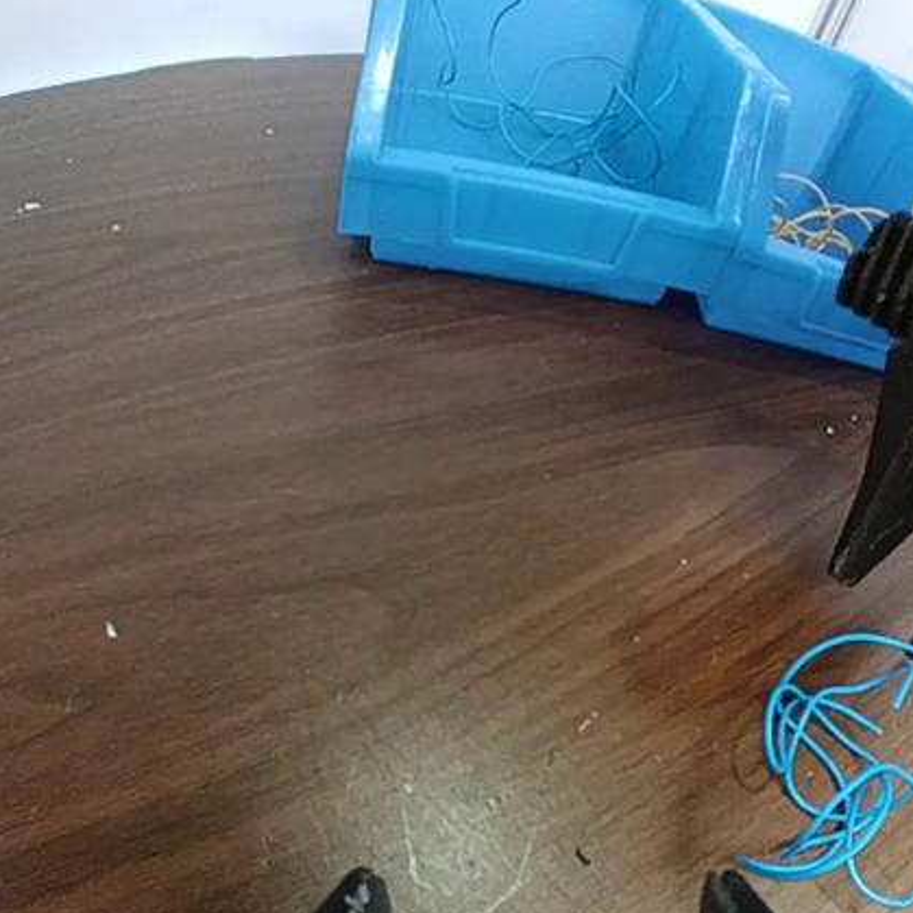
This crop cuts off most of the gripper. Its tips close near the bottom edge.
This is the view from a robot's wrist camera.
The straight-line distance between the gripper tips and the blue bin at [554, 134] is 43.4 centimetres.
